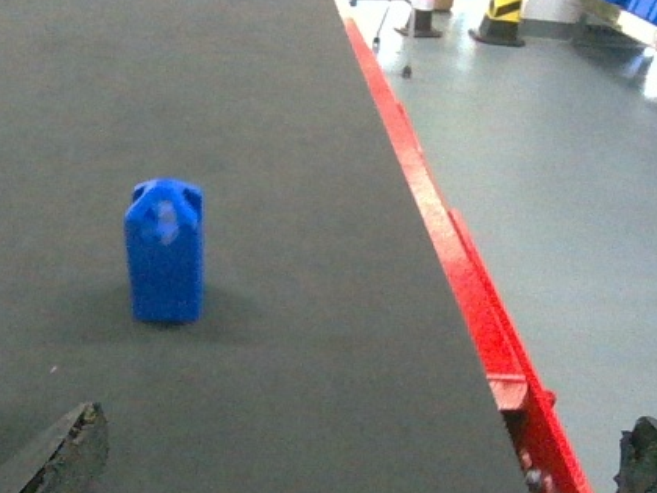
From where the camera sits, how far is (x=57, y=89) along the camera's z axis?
75.8 cm

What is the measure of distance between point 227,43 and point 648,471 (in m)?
0.969

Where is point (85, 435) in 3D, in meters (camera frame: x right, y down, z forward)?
(-0.035, 0.028, 0.088)

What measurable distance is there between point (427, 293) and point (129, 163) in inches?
12.83

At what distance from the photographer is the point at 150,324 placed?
0.423m

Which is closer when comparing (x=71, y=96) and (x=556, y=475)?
(x=556, y=475)

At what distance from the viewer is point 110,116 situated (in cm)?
70.9

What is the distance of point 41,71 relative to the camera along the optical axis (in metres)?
0.807

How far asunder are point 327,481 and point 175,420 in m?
0.096

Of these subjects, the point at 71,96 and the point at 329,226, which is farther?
the point at 71,96

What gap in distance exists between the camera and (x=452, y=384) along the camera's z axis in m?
0.412

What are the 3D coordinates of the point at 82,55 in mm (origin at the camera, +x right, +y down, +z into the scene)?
(-339, -262, 867)

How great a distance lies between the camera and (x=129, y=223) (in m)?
0.376

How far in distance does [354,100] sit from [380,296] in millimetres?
417

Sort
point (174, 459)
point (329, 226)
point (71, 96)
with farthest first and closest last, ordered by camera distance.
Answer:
point (71, 96) → point (329, 226) → point (174, 459)

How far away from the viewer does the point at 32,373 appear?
375 millimetres

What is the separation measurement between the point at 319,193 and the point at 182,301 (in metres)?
0.239

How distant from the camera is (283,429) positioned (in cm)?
36.4

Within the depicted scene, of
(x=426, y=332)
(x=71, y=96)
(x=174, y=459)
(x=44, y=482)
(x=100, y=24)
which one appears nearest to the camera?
(x=44, y=482)

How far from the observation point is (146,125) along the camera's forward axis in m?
0.699

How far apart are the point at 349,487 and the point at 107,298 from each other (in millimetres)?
221

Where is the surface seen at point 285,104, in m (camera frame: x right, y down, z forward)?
(-0.054, -0.177, 0.797)

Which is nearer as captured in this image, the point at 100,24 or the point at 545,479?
the point at 545,479
